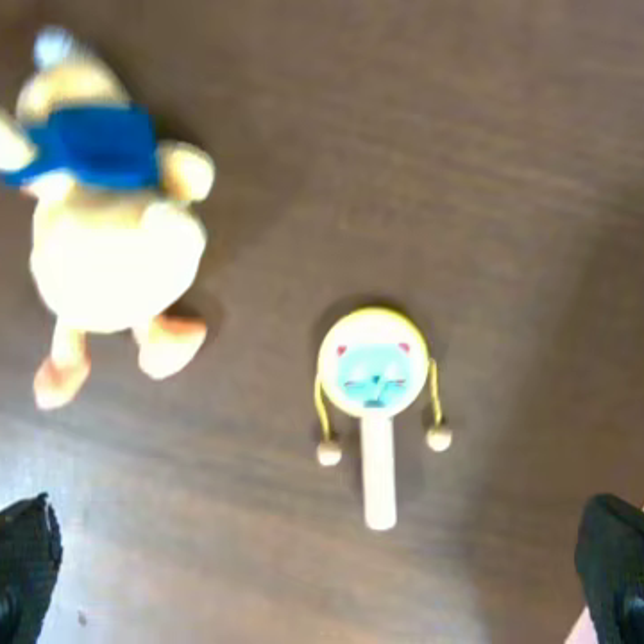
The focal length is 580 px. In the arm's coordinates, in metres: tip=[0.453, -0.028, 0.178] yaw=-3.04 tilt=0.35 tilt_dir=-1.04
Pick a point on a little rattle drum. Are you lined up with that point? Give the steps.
Little rattle drum: at (374, 365)
Going straight down, the gripper lands at: (377, 344)
Gap right in the picture ≈ -0.001 m
Gap up in the picture ≈ -0.010 m
Picture right, in the arm's axes = (cos(yaw), sin(yaw)) = (cos(-3.04), sin(-3.04)) = (-0.995, -0.101)
Picture up, in the arm's axes = (-sin(yaw), cos(yaw)) = (0.101, -0.995)
Move = gap right * picture right + gap up * picture up = -0.001 * (-0.995, -0.101) + (-0.010) * (0.101, -0.995) = (0.000, 0.010) m
Target = tip + move = (0.453, -0.028) + (0.000, 0.010) = (0.453, -0.018) m
Length of the move = sqrt(0.000^2 + 0.010^2) = 0.010 m
Lined up (within 0.02 m)? 0.010 < 0.02, so yes
